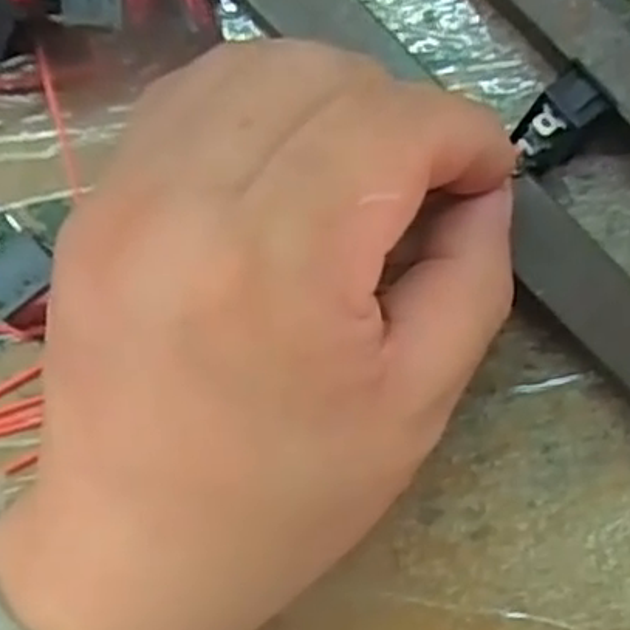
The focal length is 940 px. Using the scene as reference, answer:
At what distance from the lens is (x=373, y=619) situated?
0.812 ft

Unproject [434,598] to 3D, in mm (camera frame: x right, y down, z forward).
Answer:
(32, 77, 246)

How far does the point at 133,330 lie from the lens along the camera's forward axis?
0.167 metres

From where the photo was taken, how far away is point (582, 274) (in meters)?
0.228

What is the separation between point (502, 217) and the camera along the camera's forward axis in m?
0.207

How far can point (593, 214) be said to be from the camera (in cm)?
24.2

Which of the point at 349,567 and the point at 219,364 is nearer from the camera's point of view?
the point at 219,364

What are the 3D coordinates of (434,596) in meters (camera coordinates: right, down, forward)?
(0.032, 0.076, 0.246)

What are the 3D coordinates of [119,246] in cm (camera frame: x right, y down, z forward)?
(-3.2, -1.0, 17.1)

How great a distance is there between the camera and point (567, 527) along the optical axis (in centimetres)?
24.0

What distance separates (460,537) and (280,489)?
92 millimetres

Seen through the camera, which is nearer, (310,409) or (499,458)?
(310,409)

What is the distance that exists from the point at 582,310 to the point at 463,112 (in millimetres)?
65

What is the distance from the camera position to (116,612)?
0.609 feet

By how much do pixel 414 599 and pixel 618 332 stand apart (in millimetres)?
90

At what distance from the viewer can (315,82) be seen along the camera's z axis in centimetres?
17.9

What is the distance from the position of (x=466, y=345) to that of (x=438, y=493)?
2.59 inches

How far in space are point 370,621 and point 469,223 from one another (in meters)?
0.113

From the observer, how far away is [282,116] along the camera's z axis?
175 mm

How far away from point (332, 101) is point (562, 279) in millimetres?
82
